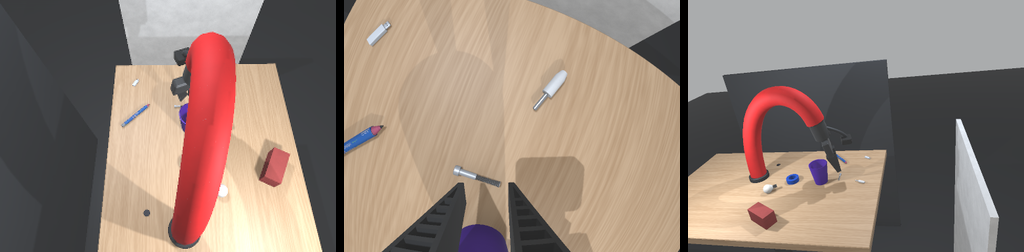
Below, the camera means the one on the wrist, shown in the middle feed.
### What distance separates the spot at [662, 158] from the plug at pixel [552, 87]? Tell me briefly.
They're about 165 mm apart.

### What distance separates the pen at pixel [350, 144] from the bolt at pixel [474, 176]? Tell me briefly.
They're about 140 mm apart.

### What distance separates the spot at [595, 150] from the spot at [527, 15]? Tell me briefly.
They're about 149 mm apart.

### What distance separates the spot at [511, 70] from the spot at [357, 59]? Tell me briefly.
They're about 175 mm apart.

### What distance separates the spot at [597, 67] from the spot at [548, 152]? Tell me briefly.
They're about 98 mm apart.

